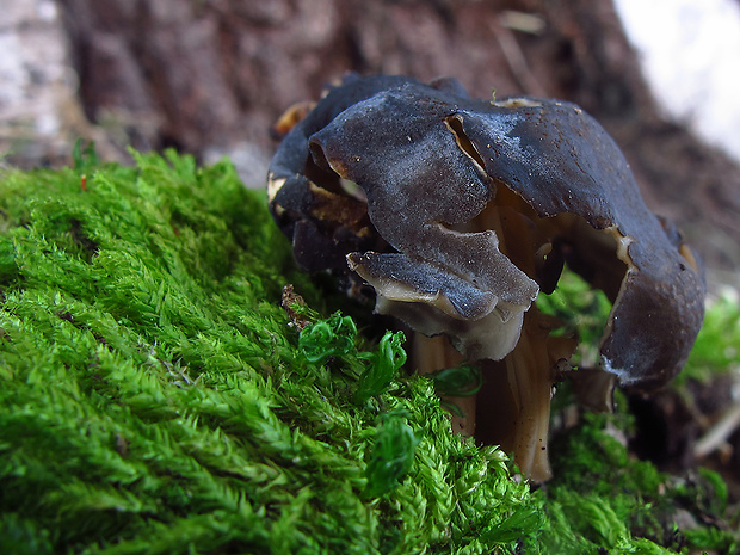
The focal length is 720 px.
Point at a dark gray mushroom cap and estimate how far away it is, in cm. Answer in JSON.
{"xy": [455, 189], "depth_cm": 7.5}
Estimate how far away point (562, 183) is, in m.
0.076
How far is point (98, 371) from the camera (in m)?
0.069
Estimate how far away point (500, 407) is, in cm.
9.0
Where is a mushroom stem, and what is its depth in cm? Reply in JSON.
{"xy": [531, 398], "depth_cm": 8.8}
